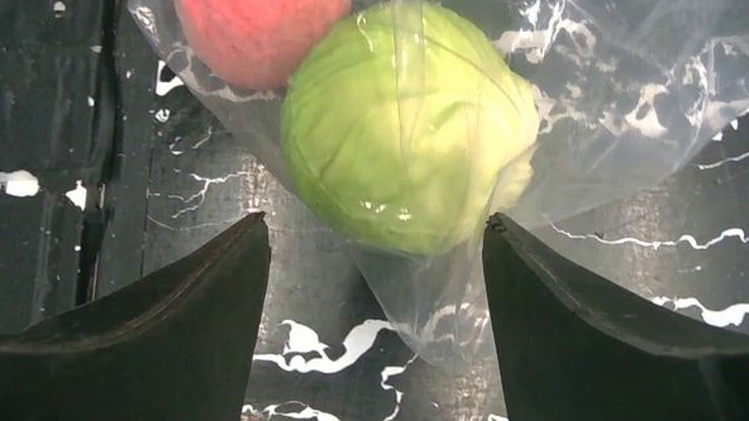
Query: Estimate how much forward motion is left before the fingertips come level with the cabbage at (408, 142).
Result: 3.5 cm
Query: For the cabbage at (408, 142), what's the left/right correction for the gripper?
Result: 1.1 cm right
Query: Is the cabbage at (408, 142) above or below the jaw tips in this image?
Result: above
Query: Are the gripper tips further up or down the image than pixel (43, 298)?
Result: up
